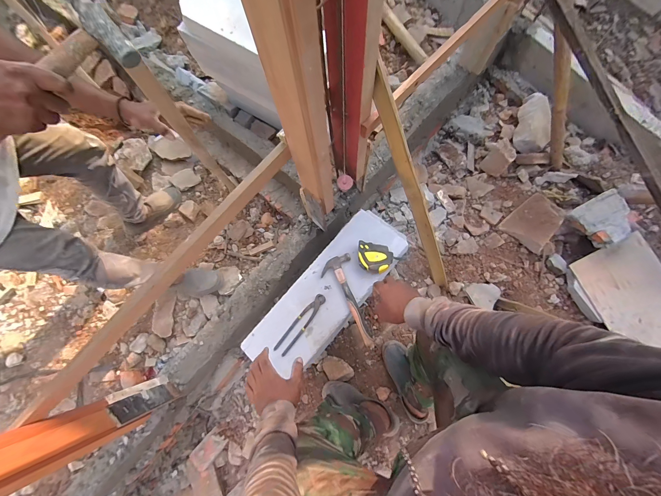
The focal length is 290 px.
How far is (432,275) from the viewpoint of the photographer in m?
1.23

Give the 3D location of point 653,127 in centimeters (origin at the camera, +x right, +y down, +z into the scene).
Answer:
(133.8, -50.0, 120.1)

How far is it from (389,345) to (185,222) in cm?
106.7

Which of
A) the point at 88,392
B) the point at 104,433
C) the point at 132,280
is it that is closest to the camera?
the point at 104,433

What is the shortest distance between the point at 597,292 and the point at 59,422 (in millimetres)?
1793

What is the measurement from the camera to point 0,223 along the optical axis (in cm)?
70.6

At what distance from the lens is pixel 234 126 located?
1.29 metres

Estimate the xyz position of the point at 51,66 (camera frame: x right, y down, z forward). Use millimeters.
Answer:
(-364, -236, 378)

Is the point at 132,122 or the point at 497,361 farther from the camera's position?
the point at 132,122

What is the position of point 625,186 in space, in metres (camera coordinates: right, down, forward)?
(1.298, -0.269, 1.277)

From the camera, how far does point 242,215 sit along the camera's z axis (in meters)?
1.43

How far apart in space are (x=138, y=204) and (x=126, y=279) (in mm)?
359

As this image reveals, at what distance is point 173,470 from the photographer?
1.25 m

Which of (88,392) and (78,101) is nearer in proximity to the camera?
(78,101)

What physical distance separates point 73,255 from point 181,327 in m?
0.56

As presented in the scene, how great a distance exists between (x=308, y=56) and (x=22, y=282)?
1.66m

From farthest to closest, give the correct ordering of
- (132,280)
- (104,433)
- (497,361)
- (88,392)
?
(88,392)
(132,280)
(104,433)
(497,361)

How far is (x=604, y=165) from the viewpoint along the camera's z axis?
1.32 metres

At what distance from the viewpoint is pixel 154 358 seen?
4.172 ft

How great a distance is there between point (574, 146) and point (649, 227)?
0.46 meters

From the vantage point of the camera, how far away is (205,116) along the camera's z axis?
72.9cm

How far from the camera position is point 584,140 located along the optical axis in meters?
1.37

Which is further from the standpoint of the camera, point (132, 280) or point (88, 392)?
point (88, 392)
